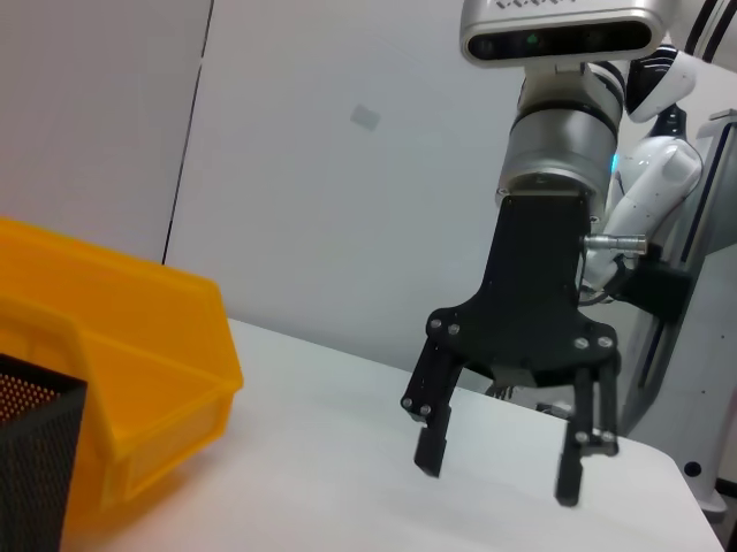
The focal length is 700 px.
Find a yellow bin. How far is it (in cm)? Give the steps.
Location: (128, 381)
Endpoints: (82, 241), (168, 490)
Span in the image = sqrt((168 - 82)^2 + (490 - 241)^2) = 263 px
True span ≈ 18.0 cm
Depth = focal length * true span / span in the image = 700 * 18.0 / 263 = 47.9 cm
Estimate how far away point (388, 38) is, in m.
0.753
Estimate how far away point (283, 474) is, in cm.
48.8
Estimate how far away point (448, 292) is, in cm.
79.5
